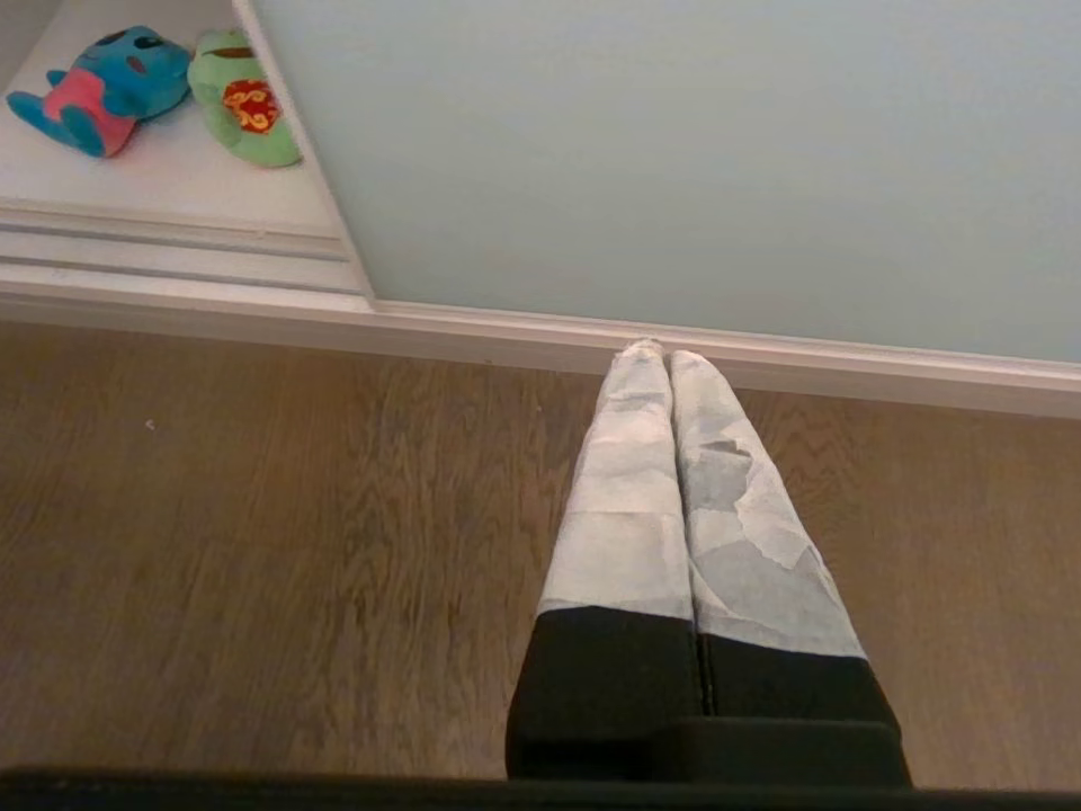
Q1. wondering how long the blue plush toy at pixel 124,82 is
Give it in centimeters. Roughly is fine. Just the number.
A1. 17

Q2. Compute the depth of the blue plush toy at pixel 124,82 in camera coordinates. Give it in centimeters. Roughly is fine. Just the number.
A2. 75

